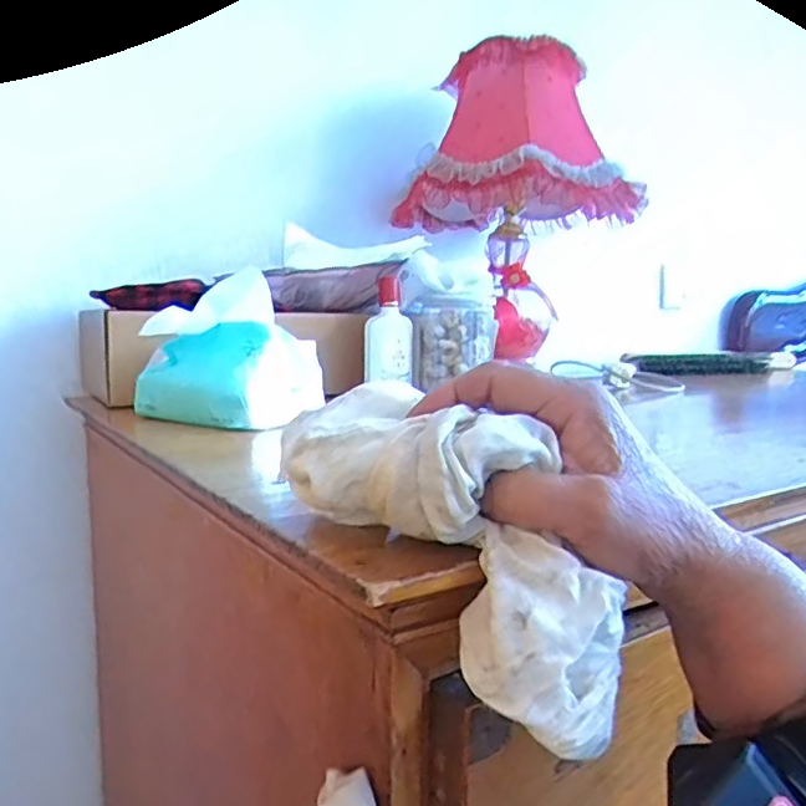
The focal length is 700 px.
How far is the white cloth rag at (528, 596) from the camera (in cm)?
26.4
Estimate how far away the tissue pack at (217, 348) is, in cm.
61.1
